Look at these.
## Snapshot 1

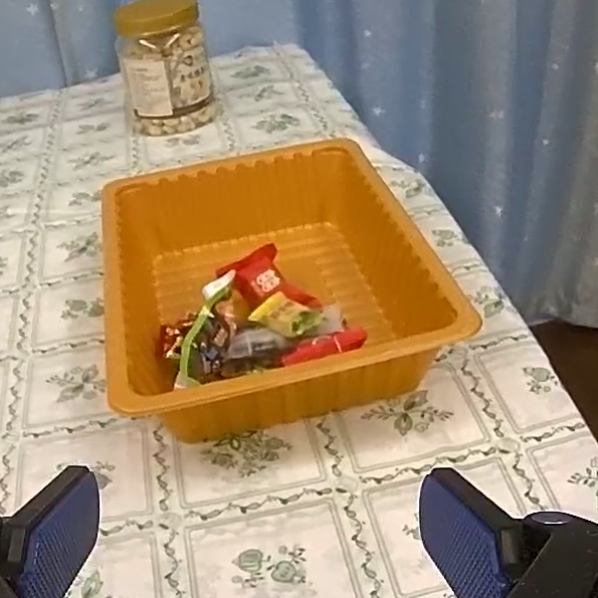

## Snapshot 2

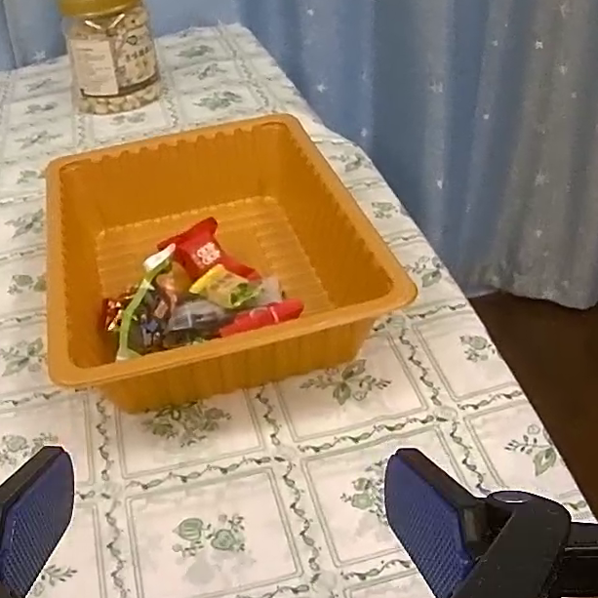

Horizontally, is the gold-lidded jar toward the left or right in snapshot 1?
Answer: left
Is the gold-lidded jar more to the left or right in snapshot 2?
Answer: left
